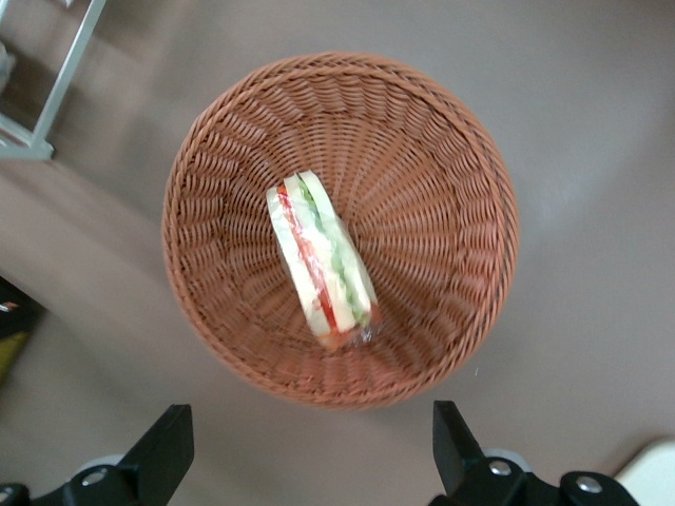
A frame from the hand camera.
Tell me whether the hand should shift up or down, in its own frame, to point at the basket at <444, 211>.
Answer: up
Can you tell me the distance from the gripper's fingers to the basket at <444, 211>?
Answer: around 0.245 meters
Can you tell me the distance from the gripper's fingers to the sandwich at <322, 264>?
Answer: around 0.179 meters
